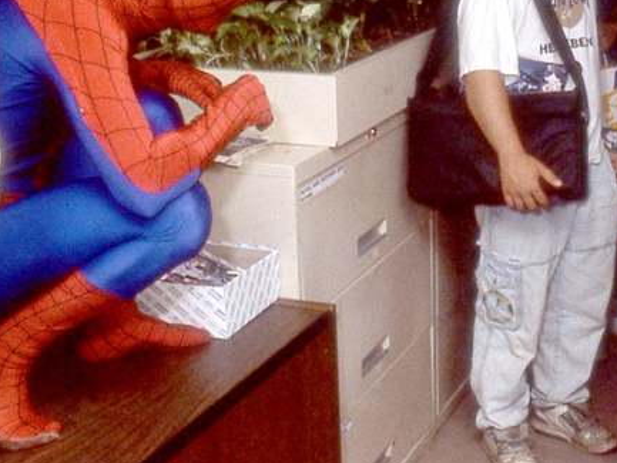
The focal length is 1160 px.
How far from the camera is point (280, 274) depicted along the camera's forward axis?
2.49 meters

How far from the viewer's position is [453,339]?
346 cm

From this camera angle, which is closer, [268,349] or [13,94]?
[13,94]

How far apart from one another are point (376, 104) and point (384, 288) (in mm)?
469

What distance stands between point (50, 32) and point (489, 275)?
1.59m

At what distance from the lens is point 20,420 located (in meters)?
1.88

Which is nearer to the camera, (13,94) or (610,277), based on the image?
(13,94)

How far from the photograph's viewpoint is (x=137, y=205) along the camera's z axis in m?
1.84

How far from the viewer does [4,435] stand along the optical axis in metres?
1.85

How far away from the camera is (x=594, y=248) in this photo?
305 centimetres

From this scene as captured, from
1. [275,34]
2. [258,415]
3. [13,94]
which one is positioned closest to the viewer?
[13,94]

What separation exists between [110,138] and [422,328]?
160cm

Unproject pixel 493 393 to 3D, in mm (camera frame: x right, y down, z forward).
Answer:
(501, 439, 3091)

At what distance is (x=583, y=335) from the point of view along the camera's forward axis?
3.16 metres

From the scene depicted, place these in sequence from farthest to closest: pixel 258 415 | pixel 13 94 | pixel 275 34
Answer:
pixel 275 34
pixel 258 415
pixel 13 94

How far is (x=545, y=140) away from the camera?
9.08ft

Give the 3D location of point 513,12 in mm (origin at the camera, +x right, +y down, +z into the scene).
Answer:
(494, -526, 2786)

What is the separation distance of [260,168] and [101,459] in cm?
86

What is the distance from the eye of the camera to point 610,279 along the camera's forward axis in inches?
123

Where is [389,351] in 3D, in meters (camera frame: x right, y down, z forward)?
(0.21, 0.31, 3.00)

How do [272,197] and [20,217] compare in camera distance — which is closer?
[20,217]

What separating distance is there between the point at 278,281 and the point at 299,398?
0.27m

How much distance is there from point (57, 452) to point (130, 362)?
35 cm
